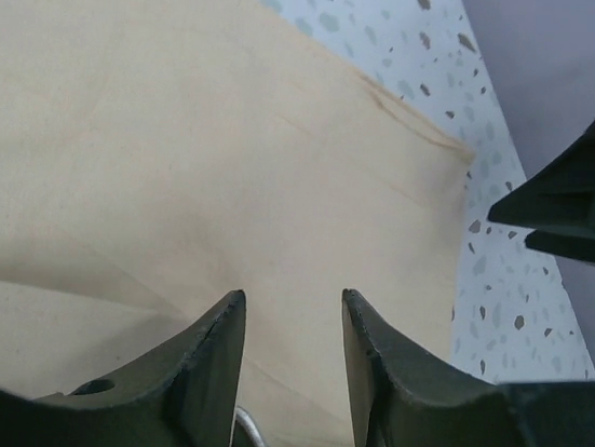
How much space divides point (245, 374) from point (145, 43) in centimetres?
19.3

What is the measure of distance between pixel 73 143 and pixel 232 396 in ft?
0.507

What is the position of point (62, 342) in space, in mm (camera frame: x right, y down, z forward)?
(-106, 54, 194)

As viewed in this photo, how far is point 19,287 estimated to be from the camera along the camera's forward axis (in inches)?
7.41

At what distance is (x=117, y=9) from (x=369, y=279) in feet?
0.751

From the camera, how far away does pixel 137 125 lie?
0.743 feet

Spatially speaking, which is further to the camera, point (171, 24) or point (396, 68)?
point (396, 68)

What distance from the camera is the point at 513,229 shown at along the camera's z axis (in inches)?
16.87

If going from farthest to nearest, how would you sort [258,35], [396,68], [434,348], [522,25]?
1. [522,25]
2. [396,68]
3. [434,348]
4. [258,35]

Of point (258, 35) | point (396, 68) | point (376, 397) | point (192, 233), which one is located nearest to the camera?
point (376, 397)

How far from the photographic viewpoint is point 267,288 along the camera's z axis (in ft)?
0.847

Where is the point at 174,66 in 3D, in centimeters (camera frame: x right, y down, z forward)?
(-7.0, -8.9, 24.2)

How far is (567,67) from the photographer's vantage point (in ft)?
1.356

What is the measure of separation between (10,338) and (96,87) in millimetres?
124

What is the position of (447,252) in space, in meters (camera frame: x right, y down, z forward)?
(0.131, 0.025, 0.360)

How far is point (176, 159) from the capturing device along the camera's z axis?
236mm

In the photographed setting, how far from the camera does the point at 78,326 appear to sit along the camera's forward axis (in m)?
0.199

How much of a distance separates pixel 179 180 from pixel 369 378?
0.183m

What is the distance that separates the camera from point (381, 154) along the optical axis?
0.329 meters

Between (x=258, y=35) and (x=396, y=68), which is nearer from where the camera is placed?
(x=258, y=35)

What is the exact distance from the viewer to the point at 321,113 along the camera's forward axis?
30.0cm

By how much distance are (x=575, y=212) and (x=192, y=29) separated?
0.254 meters

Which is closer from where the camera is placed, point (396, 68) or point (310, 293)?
point (310, 293)
